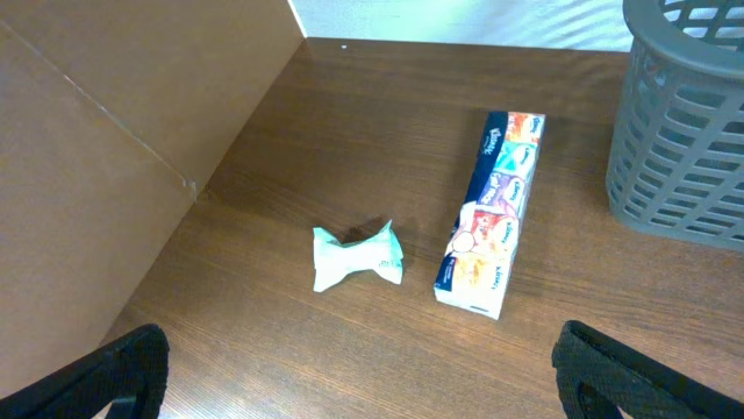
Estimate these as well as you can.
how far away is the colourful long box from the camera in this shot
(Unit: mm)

405 mm.

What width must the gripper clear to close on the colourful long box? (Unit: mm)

67 mm.

